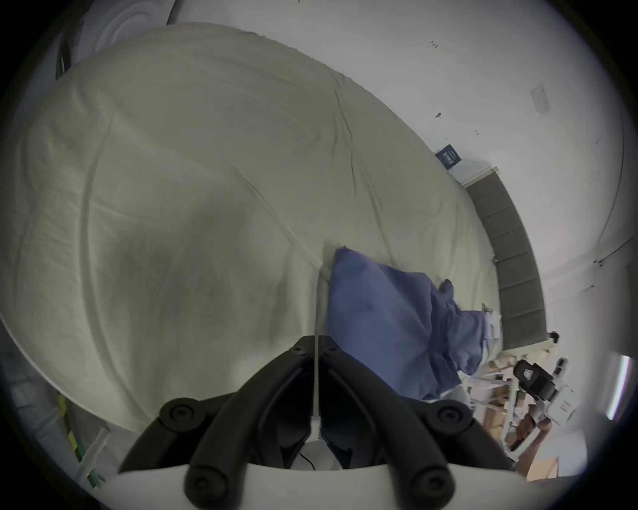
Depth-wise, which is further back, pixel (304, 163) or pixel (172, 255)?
pixel (304, 163)
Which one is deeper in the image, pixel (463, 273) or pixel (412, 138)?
pixel (412, 138)
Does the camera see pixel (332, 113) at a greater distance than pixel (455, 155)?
no
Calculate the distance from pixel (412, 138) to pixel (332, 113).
around 52.8 cm
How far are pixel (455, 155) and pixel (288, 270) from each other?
around 142.5 cm
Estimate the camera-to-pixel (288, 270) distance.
around 15.5 cm
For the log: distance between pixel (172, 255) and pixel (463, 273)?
around 62.6 cm
